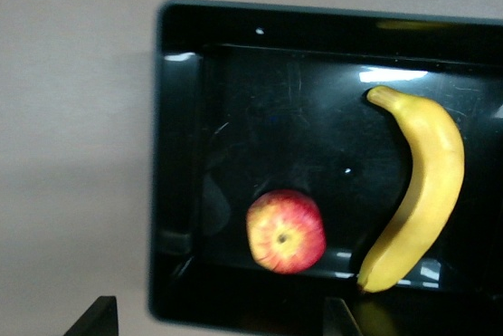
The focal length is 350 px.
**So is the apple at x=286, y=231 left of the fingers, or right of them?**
right

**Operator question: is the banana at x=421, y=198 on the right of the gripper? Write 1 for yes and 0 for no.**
1

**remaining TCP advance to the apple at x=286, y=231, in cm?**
13.0

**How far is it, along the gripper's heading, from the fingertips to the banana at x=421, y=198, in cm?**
14.1

